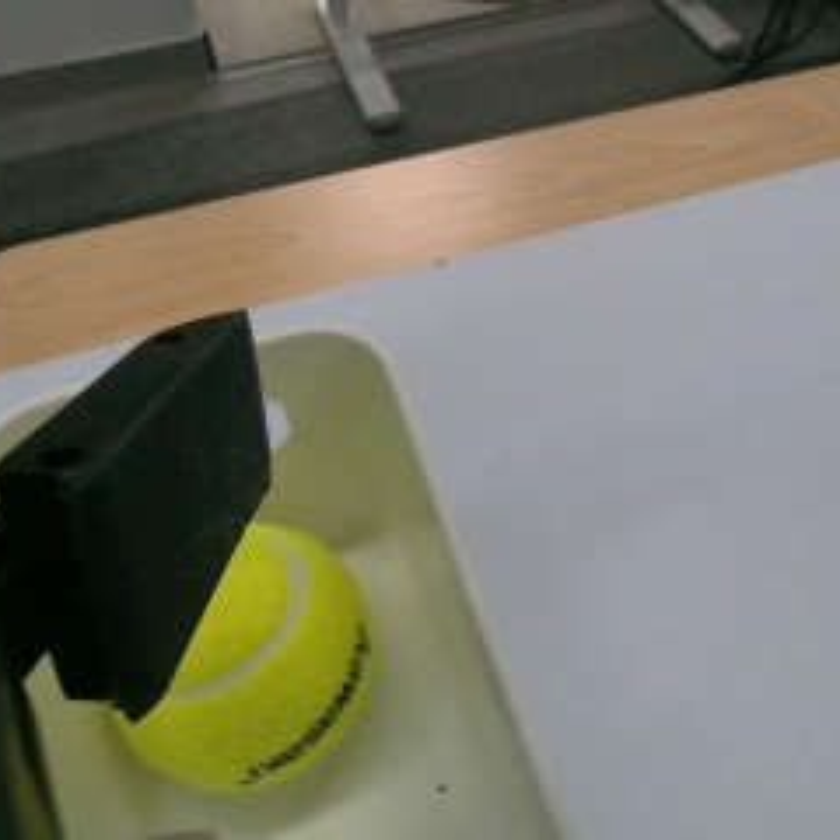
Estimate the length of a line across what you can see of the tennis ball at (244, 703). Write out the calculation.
Actual size ≈ 6.5 cm
Opposite edges: (187, 784), (341, 568)
Size in pixels = √((341 - 187)² + (784 - 568)²) = 265 px
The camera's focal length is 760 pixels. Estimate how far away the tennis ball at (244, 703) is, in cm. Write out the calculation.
Distance from the camera = focal length × actual size / size in pixels = 760 × 6.5 / 265 = 18.6 cm
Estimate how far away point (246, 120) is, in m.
1.493
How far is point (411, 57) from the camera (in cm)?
163.6
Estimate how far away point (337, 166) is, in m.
1.423
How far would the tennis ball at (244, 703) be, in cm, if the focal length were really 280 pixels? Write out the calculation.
Distance from the camera = focal length × actual size / size in pixels = 280 × 6.5 / 265 = 6.9 cm
